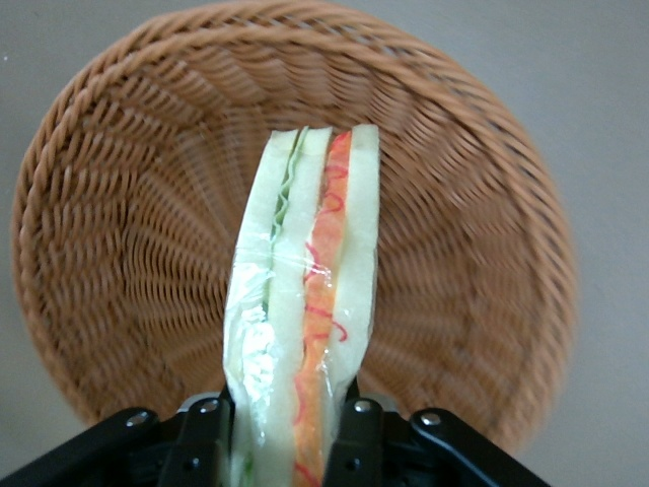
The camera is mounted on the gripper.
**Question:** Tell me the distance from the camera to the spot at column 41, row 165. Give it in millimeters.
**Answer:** 193 mm.

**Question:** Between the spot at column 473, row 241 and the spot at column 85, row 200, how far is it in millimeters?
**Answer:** 217 mm.

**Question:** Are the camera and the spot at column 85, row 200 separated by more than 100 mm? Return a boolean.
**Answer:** True

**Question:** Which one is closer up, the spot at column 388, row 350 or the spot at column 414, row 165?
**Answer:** The spot at column 414, row 165.

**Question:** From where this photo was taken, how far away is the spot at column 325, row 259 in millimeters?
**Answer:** 136 mm.

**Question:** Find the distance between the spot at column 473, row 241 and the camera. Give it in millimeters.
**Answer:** 214 mm.

